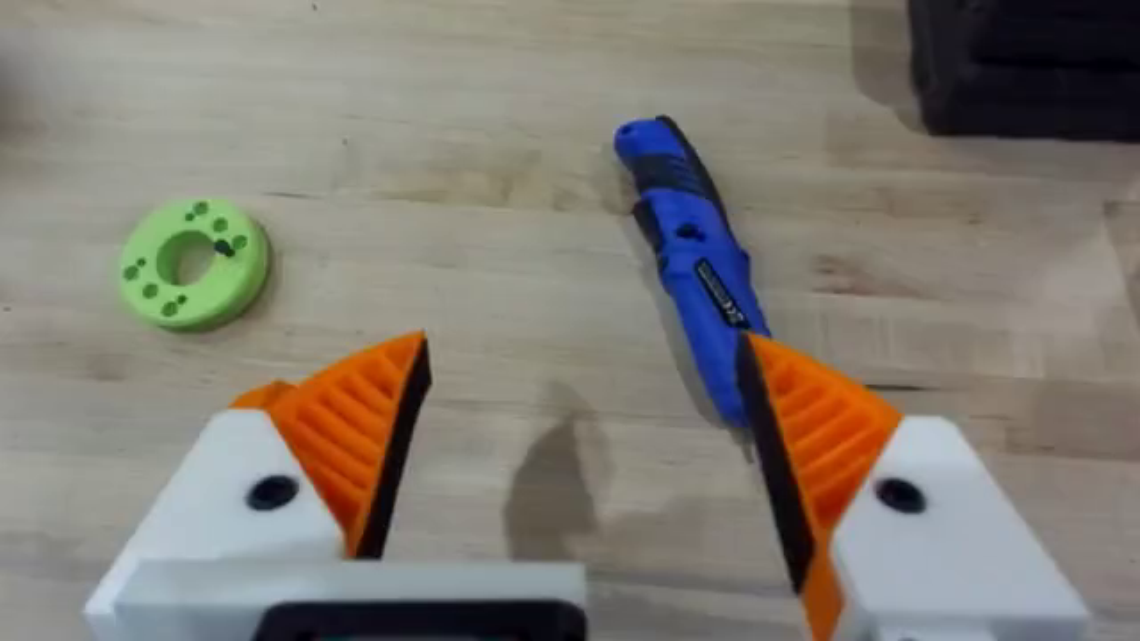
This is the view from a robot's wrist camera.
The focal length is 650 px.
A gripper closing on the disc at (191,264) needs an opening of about 0.093 m.
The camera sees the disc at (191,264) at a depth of 0.430 m.
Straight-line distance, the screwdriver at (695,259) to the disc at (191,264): 0.328 m.
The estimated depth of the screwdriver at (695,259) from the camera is 0.381 m.
